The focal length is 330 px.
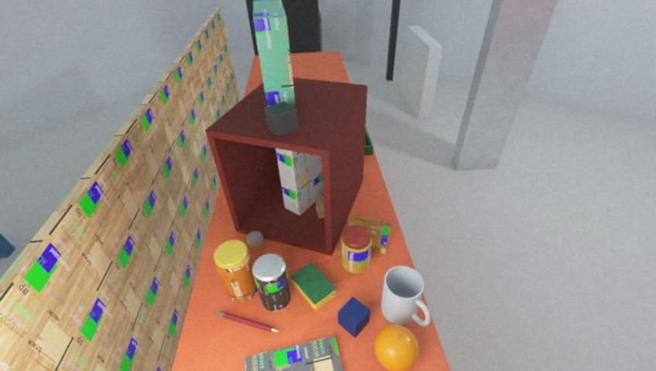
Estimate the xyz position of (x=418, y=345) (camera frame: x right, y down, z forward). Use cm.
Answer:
(17.8, 31.4, 64.6)

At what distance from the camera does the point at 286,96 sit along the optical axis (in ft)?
2.227

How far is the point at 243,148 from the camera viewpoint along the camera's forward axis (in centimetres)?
81.9

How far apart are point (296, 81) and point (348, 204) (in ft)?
1.174

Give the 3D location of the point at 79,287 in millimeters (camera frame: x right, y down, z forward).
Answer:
(-450, 185, 595)

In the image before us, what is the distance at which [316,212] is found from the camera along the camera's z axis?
36.19 inches

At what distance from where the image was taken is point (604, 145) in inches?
87.29

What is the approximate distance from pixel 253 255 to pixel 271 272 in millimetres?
203

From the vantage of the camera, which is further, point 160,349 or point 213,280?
point 160,349

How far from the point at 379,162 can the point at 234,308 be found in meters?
1.582

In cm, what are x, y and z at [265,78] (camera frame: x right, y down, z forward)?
(-12.3, -21.1, 64.8)

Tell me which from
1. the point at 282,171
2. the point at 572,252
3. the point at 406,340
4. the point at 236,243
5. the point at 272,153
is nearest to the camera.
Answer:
the point at 406,340

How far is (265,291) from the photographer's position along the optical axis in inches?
25.80

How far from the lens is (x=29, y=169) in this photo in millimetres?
2203

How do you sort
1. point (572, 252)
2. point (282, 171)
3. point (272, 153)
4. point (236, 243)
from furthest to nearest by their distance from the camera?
point (572, 252), point (272, 153), point (282, 171), point (236, 243)

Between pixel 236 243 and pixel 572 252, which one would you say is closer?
pixel 236 243

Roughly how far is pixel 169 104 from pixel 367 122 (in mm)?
1725

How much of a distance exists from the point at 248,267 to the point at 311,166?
31.3 cm

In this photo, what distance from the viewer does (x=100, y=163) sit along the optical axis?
687 mm

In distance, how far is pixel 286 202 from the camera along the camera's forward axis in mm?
915

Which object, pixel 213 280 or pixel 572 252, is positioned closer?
pixel 213 280

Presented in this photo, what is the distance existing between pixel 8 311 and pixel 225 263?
0.308 meters

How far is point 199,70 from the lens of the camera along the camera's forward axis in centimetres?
138.3
